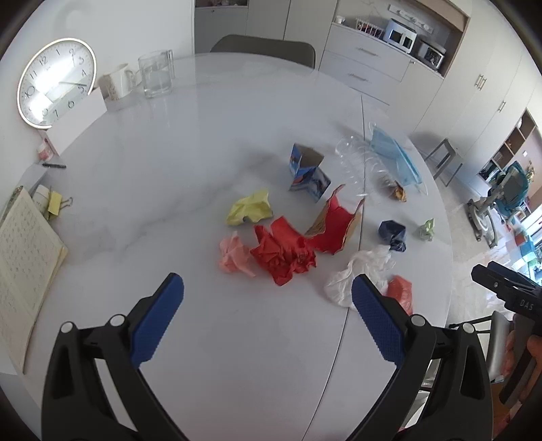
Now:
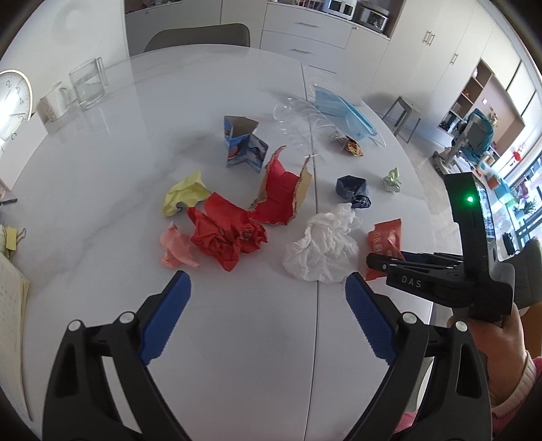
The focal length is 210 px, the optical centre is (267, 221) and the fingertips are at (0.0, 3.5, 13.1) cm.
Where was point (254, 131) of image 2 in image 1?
[320, 164]
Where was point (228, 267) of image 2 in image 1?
[280, 282]
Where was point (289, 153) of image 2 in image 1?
[345, 190]
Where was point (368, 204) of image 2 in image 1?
[403, 249]
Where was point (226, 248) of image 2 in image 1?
[283, 266]
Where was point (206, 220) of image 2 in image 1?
[271, 239]
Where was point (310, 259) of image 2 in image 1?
[347, 288]
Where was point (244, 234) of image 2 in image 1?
[300, 257]
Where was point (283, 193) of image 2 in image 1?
[334, 226]
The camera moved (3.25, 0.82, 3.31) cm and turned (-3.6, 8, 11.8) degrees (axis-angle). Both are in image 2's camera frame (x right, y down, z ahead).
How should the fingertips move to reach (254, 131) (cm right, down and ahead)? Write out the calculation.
Same point in image 1: (320, 164)
Lens distortion: too large to triangulate
Depth by eye ≈ 26.2 cm
Right of the camera ≈ -1.7 cm
Down from the camera ≈ -12.0 cm
Offset = (right, down, depth) − fingertips = (-1.7, -12.0, 26.2) − (0.0, 3.5, 13.1) = (-1.7, -15.5, 13.1) cm
Between the fingers? no
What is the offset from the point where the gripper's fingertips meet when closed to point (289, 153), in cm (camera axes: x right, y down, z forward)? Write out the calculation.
Same point in image 1: (345, 190)
Lens distortion: too large to triangulate
Depth by eye ≈ 31.0 cm
Right of the camera ≈ 3.4 cm
Down from the camera ≈ -10.4 cm
Offset = (right, down, depth) − fingertips = (3.4, -10.4, 31.0) − (0.0, 3.5, 13.1) = (3.4, -13.9, 17.9) cm
Between the fingers? no
